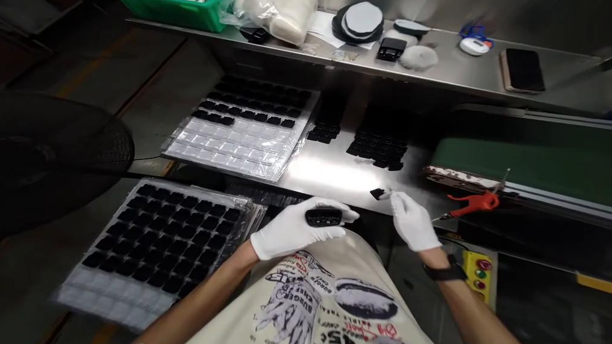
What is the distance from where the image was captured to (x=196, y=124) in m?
0.750

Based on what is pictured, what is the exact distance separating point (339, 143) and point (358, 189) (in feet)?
0.829

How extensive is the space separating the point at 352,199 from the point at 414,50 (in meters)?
0.599

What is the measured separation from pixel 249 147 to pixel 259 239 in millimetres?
521

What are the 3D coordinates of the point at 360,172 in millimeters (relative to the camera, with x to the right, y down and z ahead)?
(214, 2, 737)

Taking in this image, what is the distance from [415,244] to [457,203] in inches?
19.63

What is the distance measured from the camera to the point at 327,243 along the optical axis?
0.435m

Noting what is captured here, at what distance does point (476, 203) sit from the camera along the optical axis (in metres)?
0.521

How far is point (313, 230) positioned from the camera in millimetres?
287

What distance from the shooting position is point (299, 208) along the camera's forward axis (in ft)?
0.967

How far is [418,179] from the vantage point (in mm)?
732

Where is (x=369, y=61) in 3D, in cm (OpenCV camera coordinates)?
(14.0, -32.5, 38.2)

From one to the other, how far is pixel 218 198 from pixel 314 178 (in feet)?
1.295

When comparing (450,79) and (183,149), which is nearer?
(450,79)

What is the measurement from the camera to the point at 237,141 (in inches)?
28.86

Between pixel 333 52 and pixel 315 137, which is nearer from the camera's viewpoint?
pixel 333 52

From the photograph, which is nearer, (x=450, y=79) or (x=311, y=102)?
(x=450, y=79)

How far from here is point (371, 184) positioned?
724 millimetres

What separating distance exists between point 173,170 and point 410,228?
1.766m

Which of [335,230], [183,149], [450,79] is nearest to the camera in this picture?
[335,230]

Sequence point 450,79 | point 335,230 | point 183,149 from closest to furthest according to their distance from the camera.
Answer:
point 335,230, point 450,79, point 183,149

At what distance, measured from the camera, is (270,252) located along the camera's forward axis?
0.287m

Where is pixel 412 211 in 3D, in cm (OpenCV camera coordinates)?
(20.9, 10.0, 37.8)
